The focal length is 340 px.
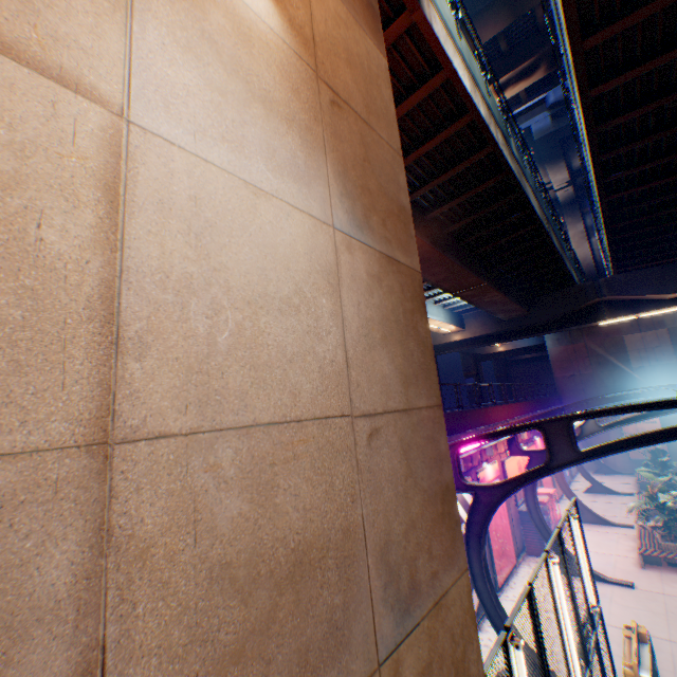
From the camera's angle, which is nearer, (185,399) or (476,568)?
(185,399)

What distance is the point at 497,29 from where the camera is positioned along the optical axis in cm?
2038

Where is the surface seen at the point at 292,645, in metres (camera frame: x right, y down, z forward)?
(-0.23, 1.53, 1.69)

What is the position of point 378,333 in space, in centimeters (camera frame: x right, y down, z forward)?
(34, -4, 290)

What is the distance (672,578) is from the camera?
522 inches

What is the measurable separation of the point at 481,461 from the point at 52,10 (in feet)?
56.2

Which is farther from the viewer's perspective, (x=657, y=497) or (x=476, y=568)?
(x=657, y=497)

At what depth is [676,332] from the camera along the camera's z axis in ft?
95.9

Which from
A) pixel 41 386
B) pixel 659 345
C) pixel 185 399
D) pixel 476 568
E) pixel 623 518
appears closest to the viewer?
pixel 41 386

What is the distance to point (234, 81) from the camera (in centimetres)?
223

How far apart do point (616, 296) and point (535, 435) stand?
11530 millimetres

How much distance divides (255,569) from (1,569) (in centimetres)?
96

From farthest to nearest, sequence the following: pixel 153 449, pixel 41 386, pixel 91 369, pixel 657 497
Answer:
pixel 657 497, pixel 153 449, pixel 91 369, pixel 41 386

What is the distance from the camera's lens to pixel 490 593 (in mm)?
9641

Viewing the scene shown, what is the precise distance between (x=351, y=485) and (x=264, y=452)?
756 mm

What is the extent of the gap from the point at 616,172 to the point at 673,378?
85.9 feet

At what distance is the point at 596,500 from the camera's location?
23.2 m

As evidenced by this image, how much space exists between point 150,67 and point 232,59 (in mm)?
704

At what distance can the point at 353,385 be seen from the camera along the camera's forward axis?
8.20 ft

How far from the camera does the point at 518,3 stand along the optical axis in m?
19.2

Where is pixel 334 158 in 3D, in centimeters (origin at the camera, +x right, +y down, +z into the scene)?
(-3, -159, 298)

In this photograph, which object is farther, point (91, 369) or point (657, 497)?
point (657, 497)

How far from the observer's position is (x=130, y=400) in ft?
4.52
